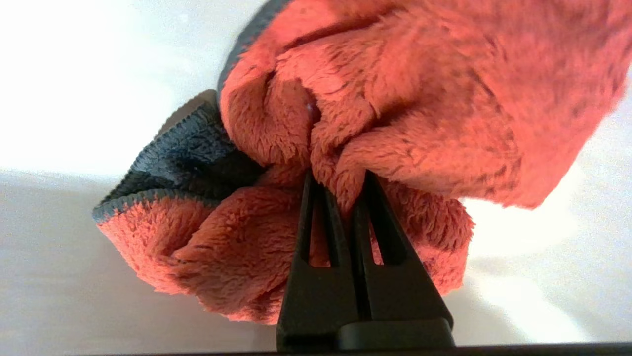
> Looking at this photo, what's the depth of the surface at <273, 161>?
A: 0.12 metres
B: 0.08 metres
A
